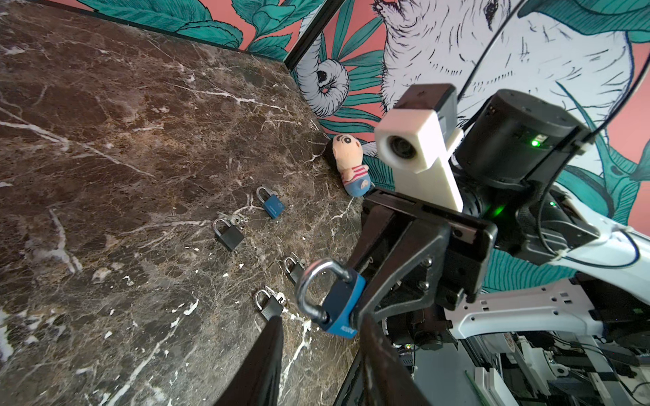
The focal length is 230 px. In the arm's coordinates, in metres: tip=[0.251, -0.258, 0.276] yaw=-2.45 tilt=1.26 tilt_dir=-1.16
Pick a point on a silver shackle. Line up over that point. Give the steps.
Silver shackle: at (315, 310)
Going straight down, the gripper lands at: (157, 371)
Offset right in the image ≈ 0.019 m
Offset up in the image ≈ 0.013 m
Image right, in the arm's axes = (cos(yaw), sin(yaw)) = (cos(-2.45), sin(-2.45)) = (-0.770, -0.638)
Image up, in the arm's axes = (-sin(yaw), cos(yaw)) = (0.638, -0.770)
Move = offset right × image right + offset up × image up = 0.019 × (-0.770, -0.638) + 0.013 × (0.638, -0.770) = (-0.006, -0.022) m
New position = tip + move = (0.251, -0.258) + (-0.006, -0.022) = (0.245, -0.280) m
Distance to move = √((-0.006)² + (-0.022)²) = 0.023 m
Already lined up (within 0.02 m)? 0.023 ≥ 0.02, so no
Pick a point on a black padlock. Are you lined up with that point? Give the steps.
Black padlock: at (231, 237)
Going straight down, the gripper lands at: (157, 371)
Offset right in the image ≈ 0.038 m
Offset up in the image ≈ 0.161 m
Image right, in the arm's axes = (cos(yaw), sin(yaw)) = (cos(-2.45), sin(-2.45)) = (-0.770, -0.638)
Image up, in the arm's axes = (-sin(yaw), cos(yaw)) = (0.638, -0.770)
Move = offset right × image right + offset up × image up = 0.038 × (-0.770, -0.638) + 0.161 × (0.638, -0.770) = (0.073, -0.148) m
New position = tip + move = (0.251, -0.258) + (0.073, -0.148) = (0.324, -0.406) m
Distance to move = √(0.073² + (-0.148)²) = 0.165 m
Lined up (within 0.02 m)? 0.165 ≥ 0.02, so no
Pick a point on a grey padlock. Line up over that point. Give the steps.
Grey padlock: at (269, 309)
Going straight down, the gripper lands at: (157, 371)
Offset right in the image ≈ 0.122 m
Offset up in the image ≈ 0.075 m
Image right, in the arm's axes = (cos(yaw), sin(yaw)) = (cos(-2.45), sin(-2.45)) = (-0.770, -0.638)
Image up, in the arm's axes = (-sin(yaw), cos(yaw)) = (0.638, -0.770)
Move = offset right × image right + offset up × image up = 0.122 × (-0.770, -0.638) + 0.075 × (0.638, -0.770) = (-0.046, -0.136) m
New position = tip + move = (0.251, -0.258) + (-0.046, -0.136) = (0.205, -0.394) m
Distance to move = √((-0.046)² + (-0.136)²) = 0.144 m
Already lined up (within 0.02 m)? 0.144 ≥ 0.02, so no
